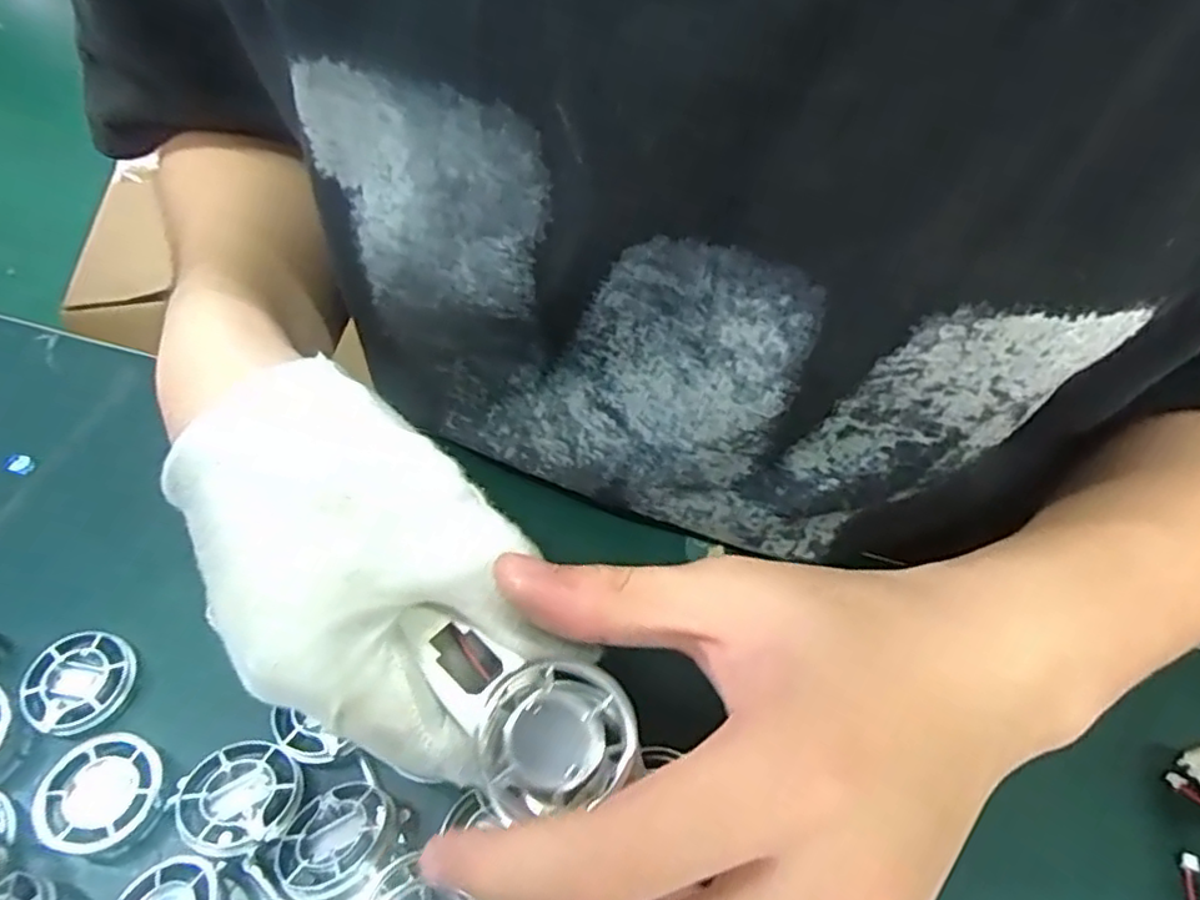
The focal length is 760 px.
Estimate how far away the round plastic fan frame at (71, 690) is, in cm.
28.4
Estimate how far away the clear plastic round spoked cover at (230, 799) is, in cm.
25.2
